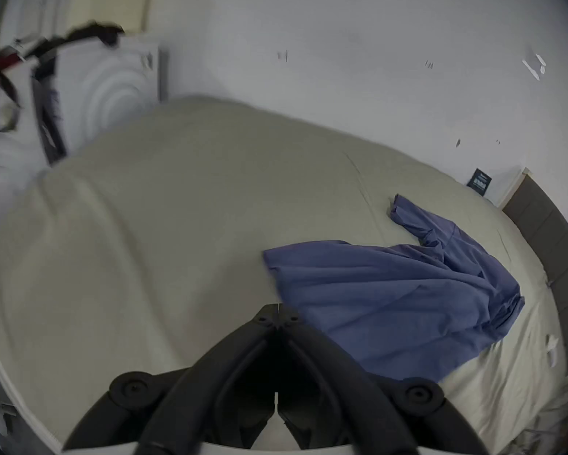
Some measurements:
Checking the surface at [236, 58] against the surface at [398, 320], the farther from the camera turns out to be the surface at [236, 58].
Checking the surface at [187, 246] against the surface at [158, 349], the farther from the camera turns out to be the surface at [187, 246].
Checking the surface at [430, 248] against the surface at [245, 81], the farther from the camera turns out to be the surface at [245, 81].
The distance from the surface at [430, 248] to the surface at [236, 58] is 104.3 cm.
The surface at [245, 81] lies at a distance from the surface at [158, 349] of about 103.4 cm.
